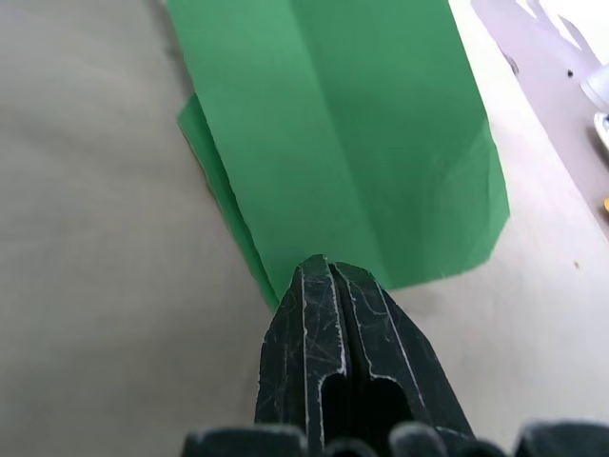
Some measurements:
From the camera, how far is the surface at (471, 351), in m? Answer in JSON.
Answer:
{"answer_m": 0.131}
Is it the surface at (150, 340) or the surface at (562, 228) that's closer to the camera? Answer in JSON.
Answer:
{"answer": "surface at (150, 340)"}
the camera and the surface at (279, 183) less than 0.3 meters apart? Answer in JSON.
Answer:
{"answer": true}
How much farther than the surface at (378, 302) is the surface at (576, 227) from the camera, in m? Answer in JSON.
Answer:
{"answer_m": 0.164}
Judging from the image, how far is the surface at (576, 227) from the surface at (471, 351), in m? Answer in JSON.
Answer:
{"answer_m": 0.161}
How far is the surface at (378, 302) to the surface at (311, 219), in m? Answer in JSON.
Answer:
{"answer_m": 0.045}
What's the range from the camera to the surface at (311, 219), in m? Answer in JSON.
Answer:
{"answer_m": 0.111}
